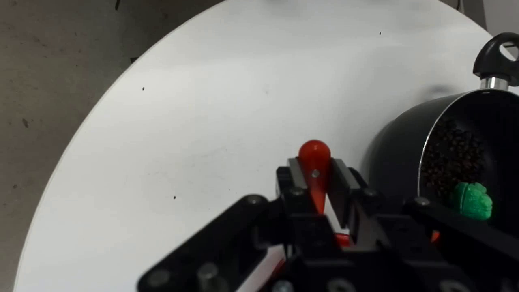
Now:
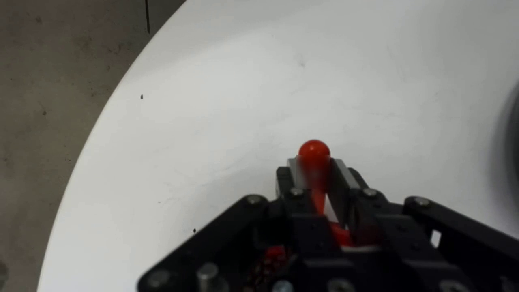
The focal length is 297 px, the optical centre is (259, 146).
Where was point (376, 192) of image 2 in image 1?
on the gripper
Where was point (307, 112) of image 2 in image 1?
[265, 125]
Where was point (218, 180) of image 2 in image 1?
[197, 163]
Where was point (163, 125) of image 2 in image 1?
[158, 115]
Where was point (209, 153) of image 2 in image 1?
[193, 143]
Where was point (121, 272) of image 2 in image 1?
[110, 225]
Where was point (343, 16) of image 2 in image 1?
[297, 64]
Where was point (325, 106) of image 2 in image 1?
[277, 123]
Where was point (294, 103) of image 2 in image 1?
[257, 117]
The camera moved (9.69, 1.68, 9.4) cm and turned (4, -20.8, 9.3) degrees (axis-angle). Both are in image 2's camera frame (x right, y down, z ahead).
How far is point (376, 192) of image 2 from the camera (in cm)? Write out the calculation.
In image 1: it moves with the camera, so can't triangulate
Depth ≈ 13.1 cm
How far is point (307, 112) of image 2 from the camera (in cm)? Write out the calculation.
In image 1: (265, 125)
Lens distortion: small
With the camera's turn undone = (265, 125) rotated by (-4, 20.8, -9.3) degrees = (376, 135)
Shift in x = 376 - 307 = 69 px
Pixels from centre = 376 - 259 = 117 px
Depth = (focal length * move right - pixels from centre * move ahead) / shift = (297 * 9.69 - 117 * 9.4) / 69 = (2877.93 - 1099.8) / 69 = 1778.13 / 69 = 25.8 cm
